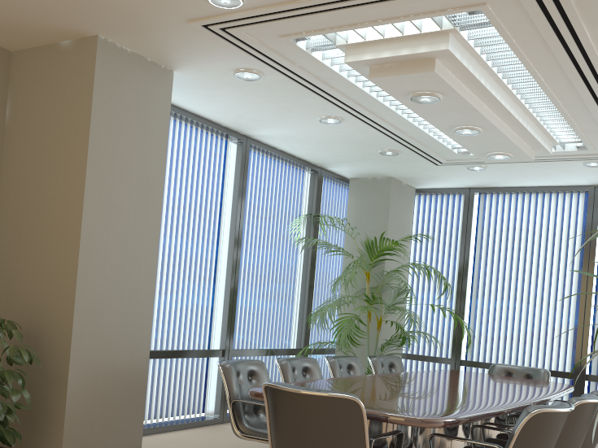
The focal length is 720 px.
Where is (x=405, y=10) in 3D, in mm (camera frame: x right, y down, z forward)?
(608, -1214, 4303)

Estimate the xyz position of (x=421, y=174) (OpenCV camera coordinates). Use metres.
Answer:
(1.49, -0.60, 9.00)

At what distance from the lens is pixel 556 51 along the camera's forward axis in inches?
186

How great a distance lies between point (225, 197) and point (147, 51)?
2532 millimetres

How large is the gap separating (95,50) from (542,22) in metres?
2.88

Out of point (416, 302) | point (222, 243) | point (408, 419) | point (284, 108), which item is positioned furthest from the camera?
point (416, 302)

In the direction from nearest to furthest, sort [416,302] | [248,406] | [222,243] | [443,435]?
[443,435] < [248,406] < [222,243] < [416,302]

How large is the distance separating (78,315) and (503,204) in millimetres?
6327

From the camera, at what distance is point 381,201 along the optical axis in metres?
9.31

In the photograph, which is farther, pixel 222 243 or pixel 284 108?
pixel 222 243

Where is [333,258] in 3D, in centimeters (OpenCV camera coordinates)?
(47, 48, 970)

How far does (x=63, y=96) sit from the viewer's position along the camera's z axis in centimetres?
514

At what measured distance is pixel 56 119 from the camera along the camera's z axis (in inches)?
203

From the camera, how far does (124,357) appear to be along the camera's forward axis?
522 centimetres

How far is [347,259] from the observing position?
9.44 meters

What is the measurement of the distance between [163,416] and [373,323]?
3.34 meters

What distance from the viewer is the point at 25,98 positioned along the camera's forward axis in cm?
536

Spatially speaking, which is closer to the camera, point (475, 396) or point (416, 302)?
point (475, 396)

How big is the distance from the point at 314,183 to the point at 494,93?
151 inches

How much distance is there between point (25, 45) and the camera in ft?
17.6

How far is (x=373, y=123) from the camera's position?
6.73 meters

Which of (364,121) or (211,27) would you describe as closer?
(211,27)

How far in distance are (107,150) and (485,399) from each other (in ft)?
10.5
